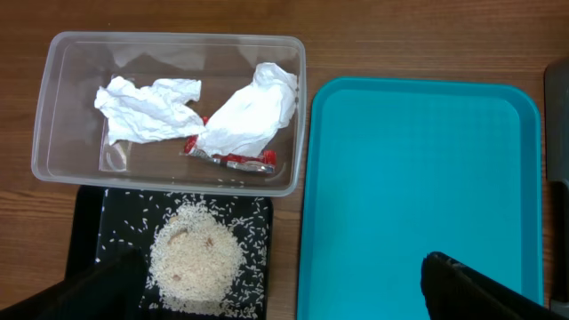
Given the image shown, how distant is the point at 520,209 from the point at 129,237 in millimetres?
544

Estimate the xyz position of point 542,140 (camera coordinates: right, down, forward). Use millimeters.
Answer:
(355, -27, 394)

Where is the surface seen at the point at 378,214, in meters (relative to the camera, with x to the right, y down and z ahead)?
(0.127, 0.074, 0.396)

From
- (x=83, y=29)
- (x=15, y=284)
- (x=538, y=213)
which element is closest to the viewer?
(x=538, y=213)

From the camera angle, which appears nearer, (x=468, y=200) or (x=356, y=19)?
(x=468, y=200)

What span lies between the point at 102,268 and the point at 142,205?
1.260 ft

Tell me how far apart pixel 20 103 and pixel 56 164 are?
19.8 centimetres

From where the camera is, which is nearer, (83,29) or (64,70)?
(64,70)

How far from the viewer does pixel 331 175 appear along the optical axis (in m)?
0.407

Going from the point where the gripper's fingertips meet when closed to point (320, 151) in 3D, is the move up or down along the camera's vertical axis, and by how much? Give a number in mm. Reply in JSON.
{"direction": "up", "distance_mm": 47}

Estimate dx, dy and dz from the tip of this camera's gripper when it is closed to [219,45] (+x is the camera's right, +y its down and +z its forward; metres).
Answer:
(-0.081, -0.175, 0.258)

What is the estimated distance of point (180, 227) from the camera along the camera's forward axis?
41.2cm

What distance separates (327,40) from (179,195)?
1.046ft

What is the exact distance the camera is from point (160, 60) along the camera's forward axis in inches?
16.01

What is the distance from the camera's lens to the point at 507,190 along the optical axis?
1.268 ft

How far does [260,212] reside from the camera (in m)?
0.408

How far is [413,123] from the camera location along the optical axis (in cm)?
40.7

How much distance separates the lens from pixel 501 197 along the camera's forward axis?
0.386m

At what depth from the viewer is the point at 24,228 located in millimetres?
434

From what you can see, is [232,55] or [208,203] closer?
[232,55]

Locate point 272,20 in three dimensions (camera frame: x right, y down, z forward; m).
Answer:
(-0.021, -0.218, 0.446)

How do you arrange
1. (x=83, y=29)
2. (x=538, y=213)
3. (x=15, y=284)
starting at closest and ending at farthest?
1. (x=538, y=213)
2. (x=15, y=284)
3. (x=83, y=29)

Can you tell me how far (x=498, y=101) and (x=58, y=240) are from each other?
2.199ft

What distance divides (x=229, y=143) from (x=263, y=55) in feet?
0.410

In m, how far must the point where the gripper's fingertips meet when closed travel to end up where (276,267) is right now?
0.325

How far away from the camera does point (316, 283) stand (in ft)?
1.283

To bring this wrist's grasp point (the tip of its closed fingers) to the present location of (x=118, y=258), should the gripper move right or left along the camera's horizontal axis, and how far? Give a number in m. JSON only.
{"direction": "left", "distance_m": 0.046}
